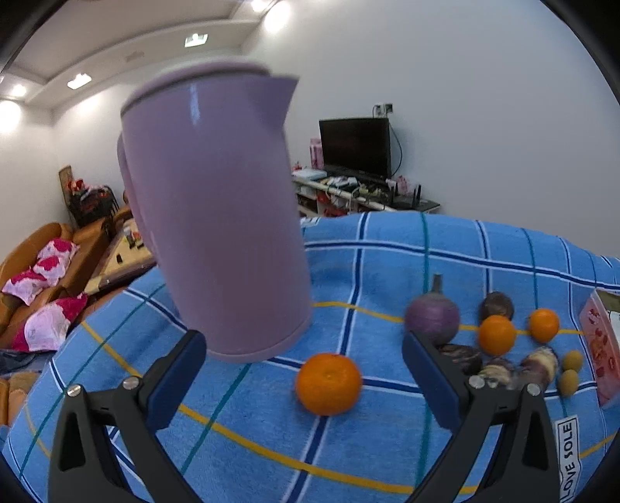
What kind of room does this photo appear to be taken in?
A living room
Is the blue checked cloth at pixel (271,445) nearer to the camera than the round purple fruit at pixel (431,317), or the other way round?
The blue checked cloth.
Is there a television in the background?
Yes, there is a television against the far wall.
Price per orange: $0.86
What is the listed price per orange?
$0.86
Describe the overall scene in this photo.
A gripper reaches over a surface covered with a blue checked cloth, where a lilac pitcher stands near some orange fruits and a cluster of other produce. Behind it are a brown sofa with pink and white cushions and a television by a pale wall.
